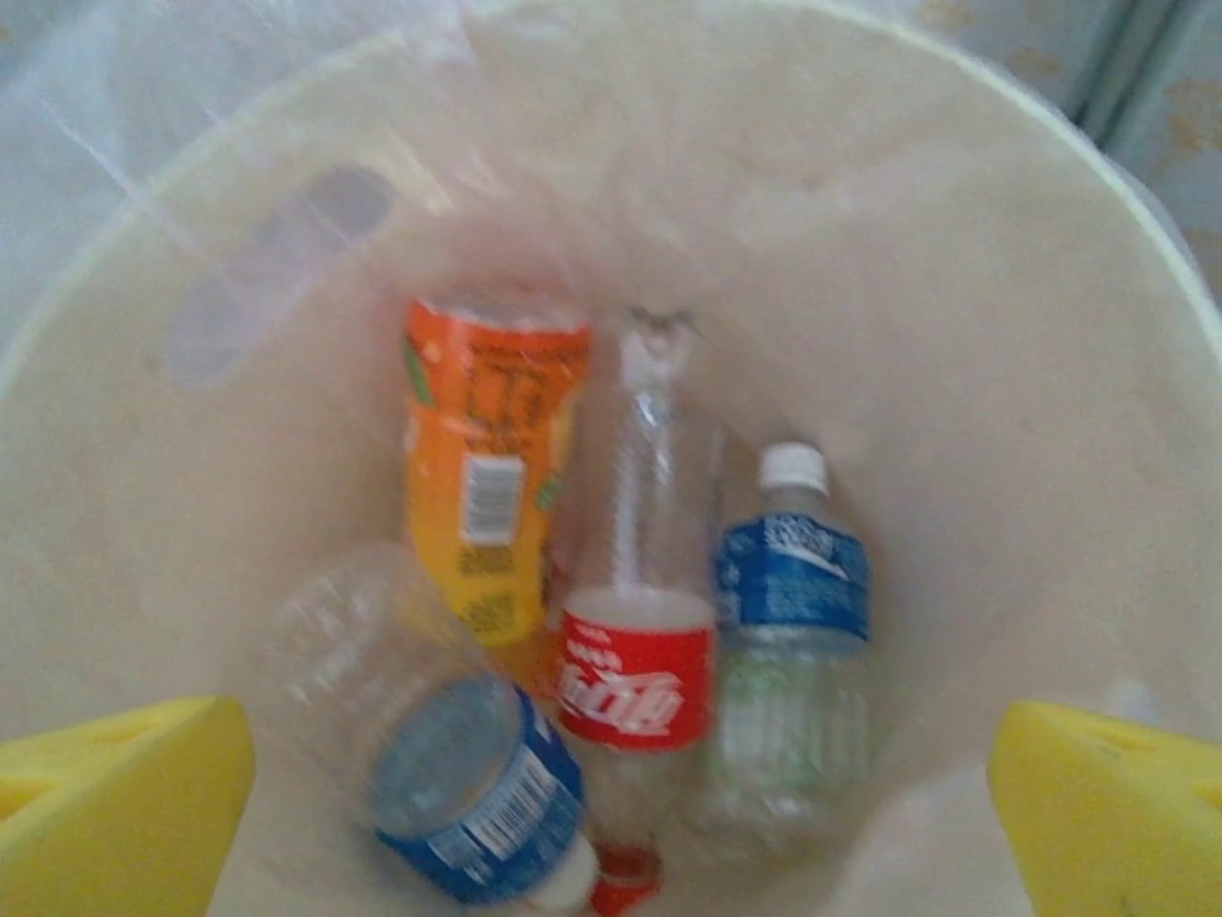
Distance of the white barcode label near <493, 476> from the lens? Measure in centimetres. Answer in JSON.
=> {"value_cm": 25}
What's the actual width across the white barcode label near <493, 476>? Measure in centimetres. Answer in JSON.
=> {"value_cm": 2}
